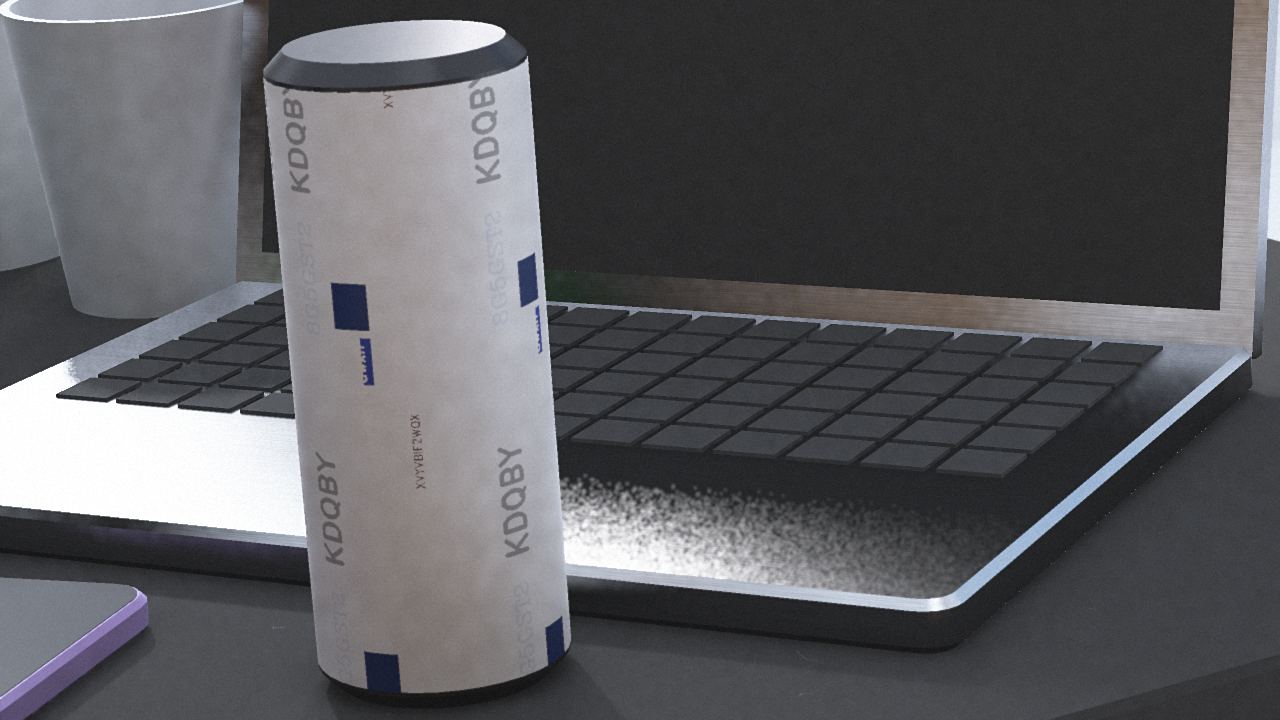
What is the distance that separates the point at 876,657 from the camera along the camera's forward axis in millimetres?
757

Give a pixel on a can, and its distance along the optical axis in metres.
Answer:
(420, 359), 0.721 metres

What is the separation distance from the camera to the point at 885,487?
2.719ft

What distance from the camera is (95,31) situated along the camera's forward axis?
40.84 inches

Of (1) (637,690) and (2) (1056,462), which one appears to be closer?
(1) (637,690)

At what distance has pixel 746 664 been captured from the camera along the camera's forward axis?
0.76m

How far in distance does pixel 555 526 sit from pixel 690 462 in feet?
0.36

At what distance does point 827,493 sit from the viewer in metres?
0.83

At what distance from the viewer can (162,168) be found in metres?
1.05

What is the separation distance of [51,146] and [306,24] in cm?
8.5

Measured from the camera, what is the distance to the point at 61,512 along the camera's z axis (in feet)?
2.79

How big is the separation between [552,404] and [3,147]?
0.43 metres

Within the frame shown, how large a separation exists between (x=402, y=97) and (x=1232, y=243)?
291 mm

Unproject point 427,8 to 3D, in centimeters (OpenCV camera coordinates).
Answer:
(-6.0, -9.9, 102.4)

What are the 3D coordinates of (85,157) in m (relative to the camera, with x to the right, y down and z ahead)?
(-0.160, -0.059, 1.055)

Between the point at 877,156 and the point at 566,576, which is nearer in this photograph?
the point at 566,576

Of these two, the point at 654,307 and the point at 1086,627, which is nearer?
the point at 1086,627

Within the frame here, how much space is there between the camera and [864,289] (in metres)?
0.97
